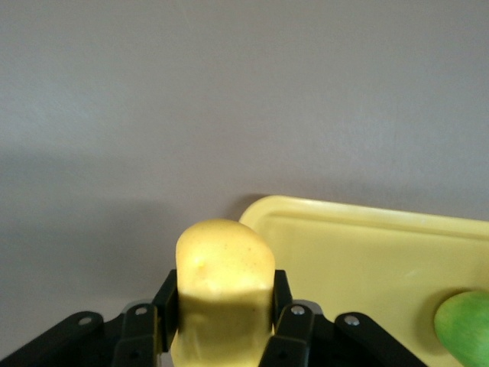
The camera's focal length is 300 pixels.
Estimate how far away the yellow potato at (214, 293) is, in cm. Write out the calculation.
Real span: about 4.3 cm
Opposite edges: (178, 292), (272, 296)
Span in the image = sqrt((272 - 178)^2 + (296 - 292)^2) = 94 px
Distance = focal length * real span / span in the image = 300 * 4.3 / 94 = 13.7 cm
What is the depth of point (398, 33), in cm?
27.5
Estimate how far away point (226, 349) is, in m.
0.130
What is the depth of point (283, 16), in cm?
26.2
